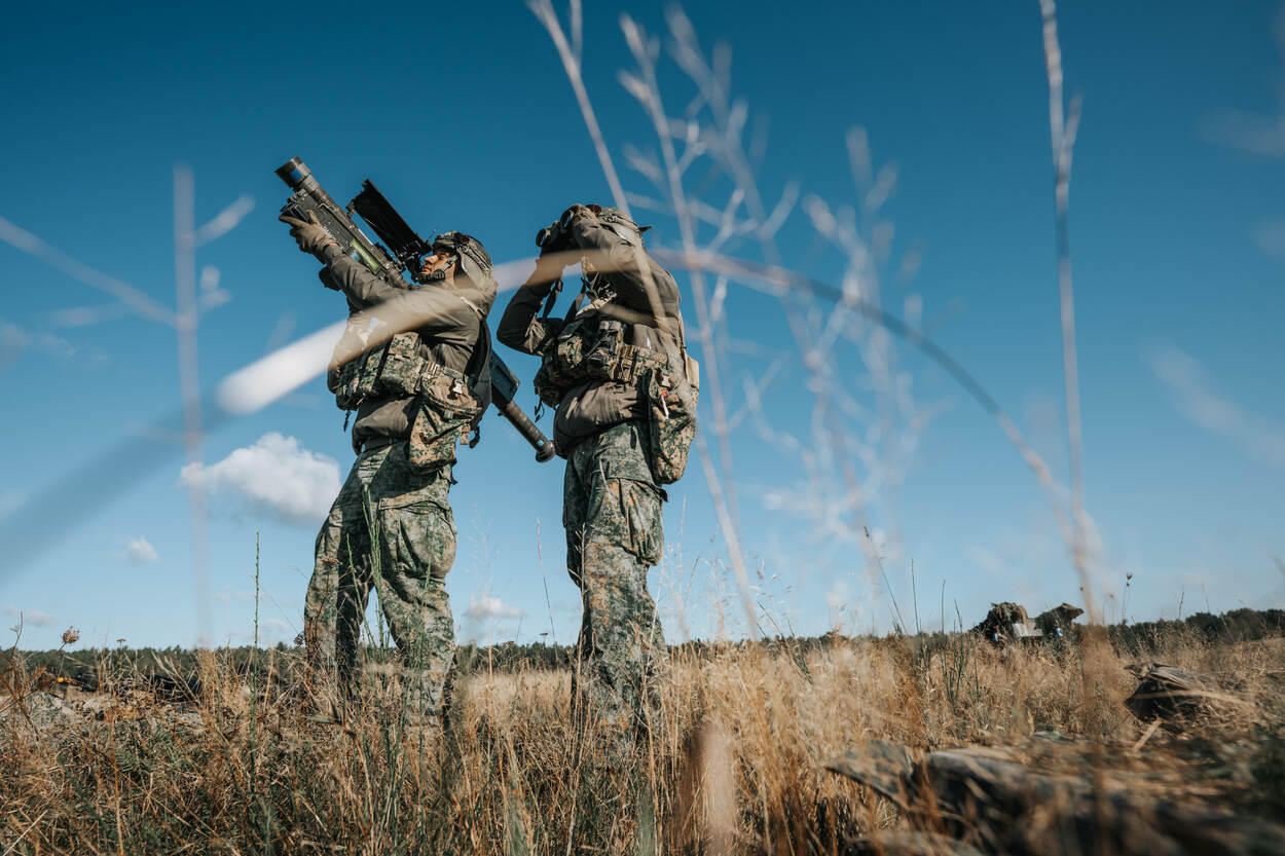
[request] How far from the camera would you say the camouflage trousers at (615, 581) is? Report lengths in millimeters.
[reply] 1994 millimeters
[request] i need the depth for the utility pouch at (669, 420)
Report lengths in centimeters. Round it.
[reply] 220 centimeters
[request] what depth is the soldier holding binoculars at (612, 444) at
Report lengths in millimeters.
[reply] 2189 millimeters
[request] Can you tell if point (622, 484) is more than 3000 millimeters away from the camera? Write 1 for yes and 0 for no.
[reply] 0
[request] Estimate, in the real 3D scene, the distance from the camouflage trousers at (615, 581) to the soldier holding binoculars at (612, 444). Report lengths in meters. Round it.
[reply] 0.42 meters
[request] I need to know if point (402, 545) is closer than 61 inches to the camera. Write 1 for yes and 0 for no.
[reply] 0
